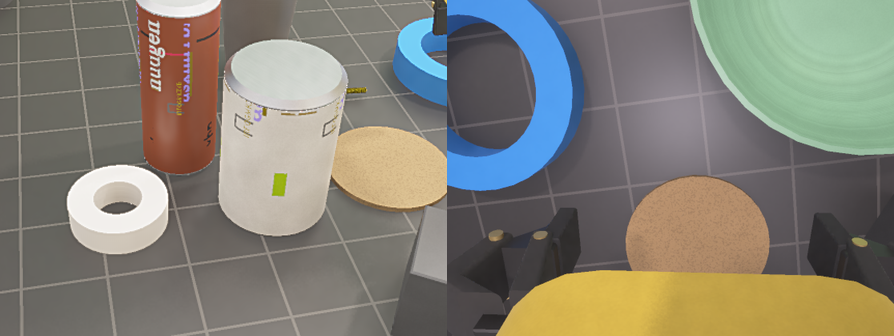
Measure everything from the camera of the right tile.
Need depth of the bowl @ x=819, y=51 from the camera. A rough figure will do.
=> The distance from the camera to the bowl @ x=819, y=51 is 20 centimetres.
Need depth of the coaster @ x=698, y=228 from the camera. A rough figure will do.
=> The distance from the camera to the coaster @ x=698, y=228 is 22 centimetres.
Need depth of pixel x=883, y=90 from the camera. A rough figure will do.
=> The distance from the camera to pixel x=883, y=90 is 19 centimetres.
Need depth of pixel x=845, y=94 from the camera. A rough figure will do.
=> The distance from the camera to pixel x=845, y=94 is 19 centimetres.
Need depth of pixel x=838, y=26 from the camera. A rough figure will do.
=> The distance from the camera to pixel x=838, y=26 is 19 centimetres.
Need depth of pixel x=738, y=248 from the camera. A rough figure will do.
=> The distance from the camera to pixel x=738, y=248 is 23 centimetres.
